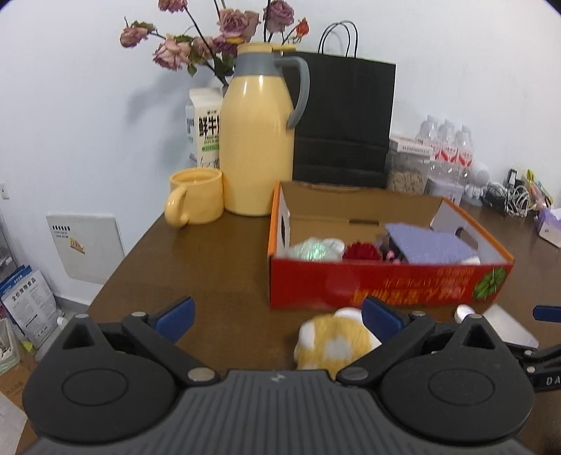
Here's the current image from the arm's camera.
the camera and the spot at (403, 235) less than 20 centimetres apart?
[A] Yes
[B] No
B
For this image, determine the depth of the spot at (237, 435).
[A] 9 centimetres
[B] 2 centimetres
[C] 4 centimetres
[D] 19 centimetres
C
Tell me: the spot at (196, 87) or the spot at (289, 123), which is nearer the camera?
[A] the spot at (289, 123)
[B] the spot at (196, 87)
A
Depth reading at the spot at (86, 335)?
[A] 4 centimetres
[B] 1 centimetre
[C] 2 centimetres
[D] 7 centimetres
D
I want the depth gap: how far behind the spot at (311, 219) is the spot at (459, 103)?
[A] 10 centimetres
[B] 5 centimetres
A
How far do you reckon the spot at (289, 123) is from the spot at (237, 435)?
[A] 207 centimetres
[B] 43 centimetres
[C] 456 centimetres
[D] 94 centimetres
B
